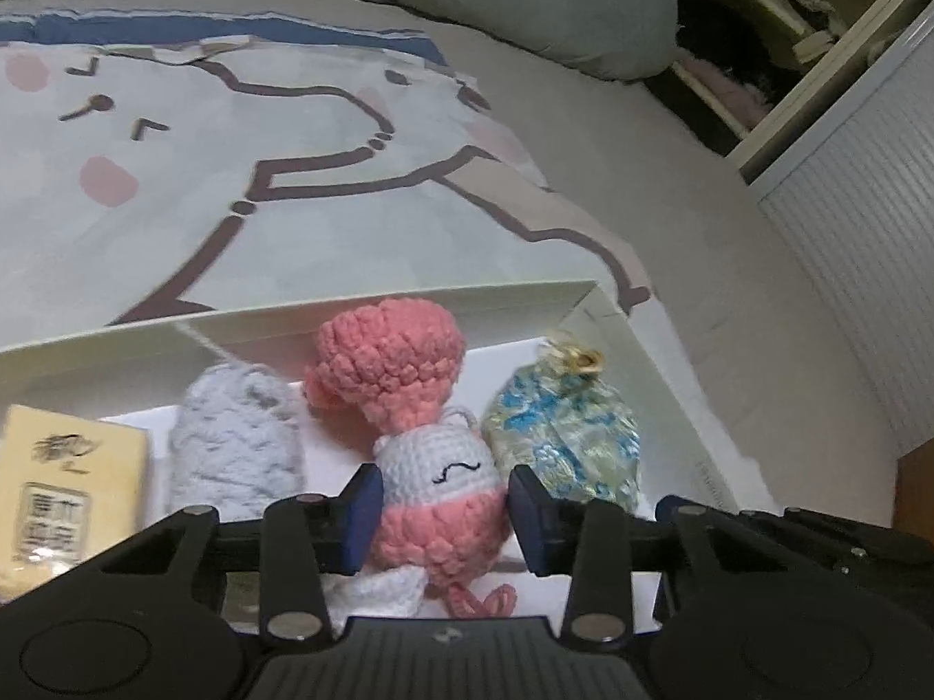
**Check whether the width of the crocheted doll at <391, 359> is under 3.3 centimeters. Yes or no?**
No.

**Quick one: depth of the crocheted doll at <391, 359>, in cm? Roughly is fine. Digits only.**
17

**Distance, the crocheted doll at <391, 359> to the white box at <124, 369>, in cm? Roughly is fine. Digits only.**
9

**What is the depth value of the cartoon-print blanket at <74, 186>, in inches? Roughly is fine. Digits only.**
8

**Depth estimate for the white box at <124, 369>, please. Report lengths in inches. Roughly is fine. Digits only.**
6

